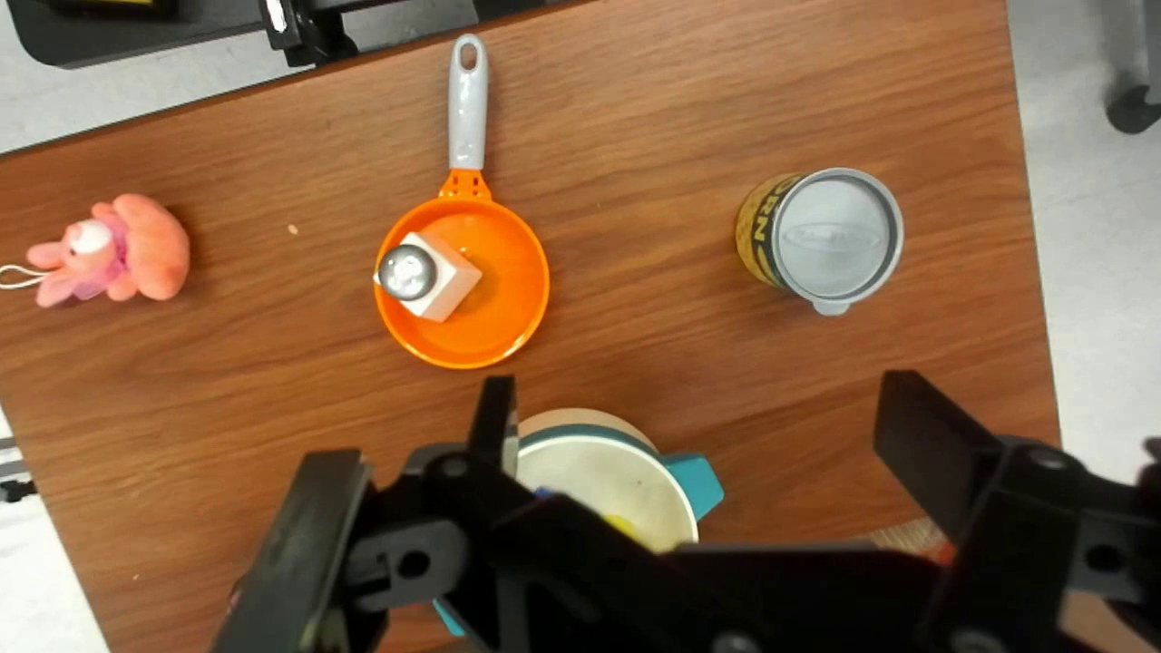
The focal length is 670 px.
Of the pot located at 503,290 and the cap located at 407,273, nearest the camera position is the cap.
Measured across, the cap located at 407,273 comes to 24 millimetres.
distance from the pot located at 503,290 to the cap located at 407,273 is roughly 81 millimetres
